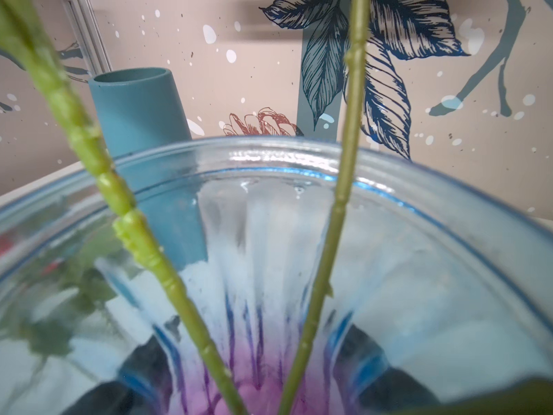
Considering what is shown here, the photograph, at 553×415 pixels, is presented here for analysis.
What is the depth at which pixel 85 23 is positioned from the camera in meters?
0.534

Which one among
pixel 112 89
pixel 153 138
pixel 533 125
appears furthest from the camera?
pixel 533 125

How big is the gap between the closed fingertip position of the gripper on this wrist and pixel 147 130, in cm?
18.5

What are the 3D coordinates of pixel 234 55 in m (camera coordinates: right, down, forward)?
(-0.090, -0.297, 0.477)

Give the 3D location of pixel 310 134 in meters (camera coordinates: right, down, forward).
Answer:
(0.070, -0.144, 0.498)

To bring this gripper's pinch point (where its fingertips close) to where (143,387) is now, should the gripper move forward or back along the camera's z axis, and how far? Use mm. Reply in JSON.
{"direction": "back", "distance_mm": 28}

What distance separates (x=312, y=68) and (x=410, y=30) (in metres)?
0.154

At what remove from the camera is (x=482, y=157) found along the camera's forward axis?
0.410 meters

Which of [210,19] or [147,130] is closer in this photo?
[147,130]

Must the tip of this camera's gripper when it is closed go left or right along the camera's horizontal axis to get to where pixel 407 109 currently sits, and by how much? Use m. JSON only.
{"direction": "right", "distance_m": 0.231}

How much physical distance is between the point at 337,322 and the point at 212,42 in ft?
1.803

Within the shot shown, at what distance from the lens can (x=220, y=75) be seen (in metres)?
0.507

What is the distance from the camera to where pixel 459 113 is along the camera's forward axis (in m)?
0.394

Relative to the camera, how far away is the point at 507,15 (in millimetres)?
325

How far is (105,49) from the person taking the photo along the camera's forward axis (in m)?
0.578

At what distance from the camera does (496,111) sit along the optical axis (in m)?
0.377

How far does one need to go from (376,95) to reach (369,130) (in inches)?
2.29

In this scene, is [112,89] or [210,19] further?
[210,19]

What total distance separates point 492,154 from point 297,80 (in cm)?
34.7

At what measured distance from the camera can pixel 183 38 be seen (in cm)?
49.4

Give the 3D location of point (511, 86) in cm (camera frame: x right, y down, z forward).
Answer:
(33.3, -16.2, 35.8)

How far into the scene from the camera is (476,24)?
0.340 meters

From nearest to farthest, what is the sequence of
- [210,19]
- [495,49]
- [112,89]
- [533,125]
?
[112,89]
[495,49]
[533,125]
[210,19]

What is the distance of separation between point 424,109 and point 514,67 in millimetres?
106

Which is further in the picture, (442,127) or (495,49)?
(442,127)

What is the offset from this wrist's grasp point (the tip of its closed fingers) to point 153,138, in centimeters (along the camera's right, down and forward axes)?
(-10.3, -10.8, 10.7)

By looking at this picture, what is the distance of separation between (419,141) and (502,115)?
0.347 feet
